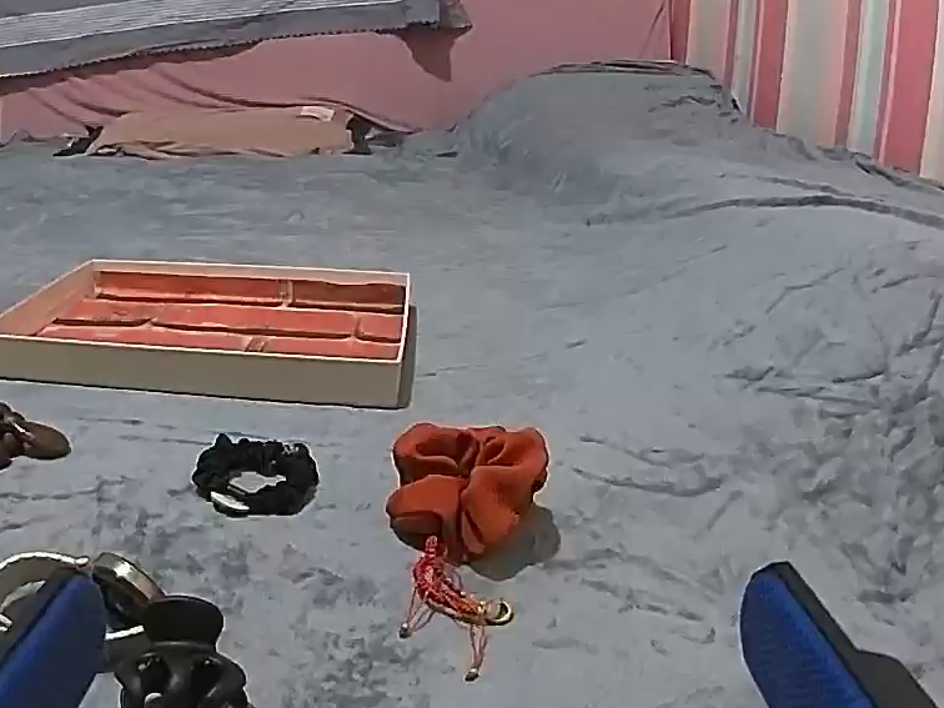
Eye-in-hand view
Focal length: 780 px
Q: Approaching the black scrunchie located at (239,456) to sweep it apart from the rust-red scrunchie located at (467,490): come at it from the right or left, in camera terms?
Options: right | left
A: right
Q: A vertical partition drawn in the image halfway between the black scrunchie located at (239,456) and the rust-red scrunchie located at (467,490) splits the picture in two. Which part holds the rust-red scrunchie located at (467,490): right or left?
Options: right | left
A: right
